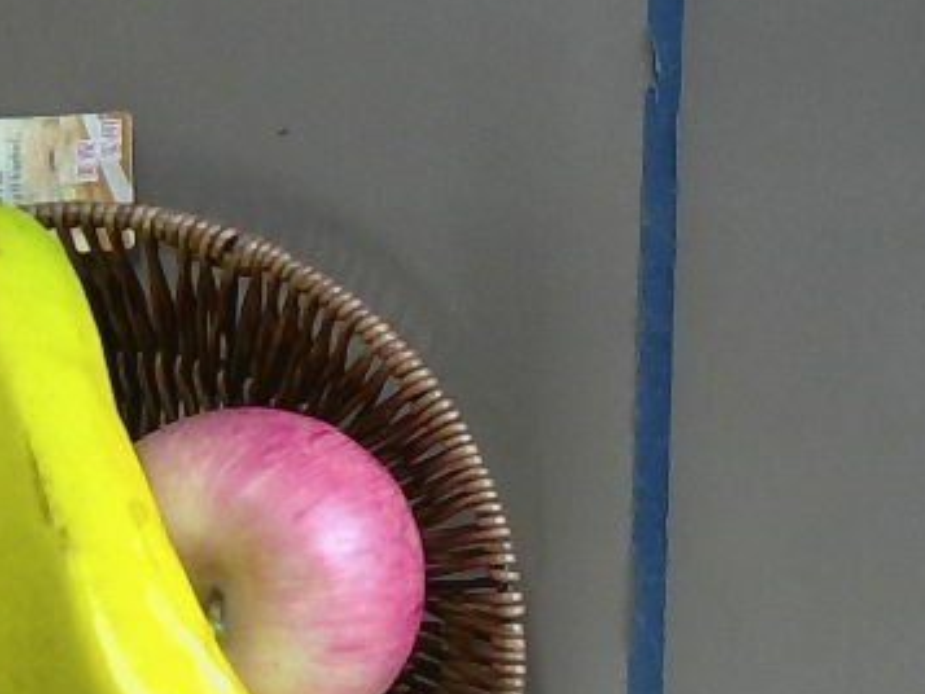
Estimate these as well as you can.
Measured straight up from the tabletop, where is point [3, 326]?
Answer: 11.0 cm
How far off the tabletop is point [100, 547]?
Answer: 11.9 cm
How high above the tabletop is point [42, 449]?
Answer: 11.7 cm
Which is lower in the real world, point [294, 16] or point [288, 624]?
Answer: Point [294, 16]
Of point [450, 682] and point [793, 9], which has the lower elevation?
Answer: Point [793, 9]
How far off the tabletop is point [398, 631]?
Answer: 6.2 cm
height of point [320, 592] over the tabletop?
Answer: 7.8 cm
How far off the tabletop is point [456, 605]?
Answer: 3.5 cm
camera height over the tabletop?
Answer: 34.0 cm
